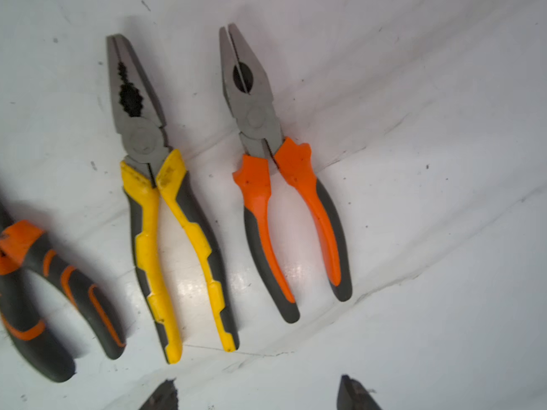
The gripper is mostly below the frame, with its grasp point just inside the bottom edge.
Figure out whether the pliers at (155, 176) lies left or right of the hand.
left
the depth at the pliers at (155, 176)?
5.9 in
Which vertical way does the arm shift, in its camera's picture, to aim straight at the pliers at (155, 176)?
up
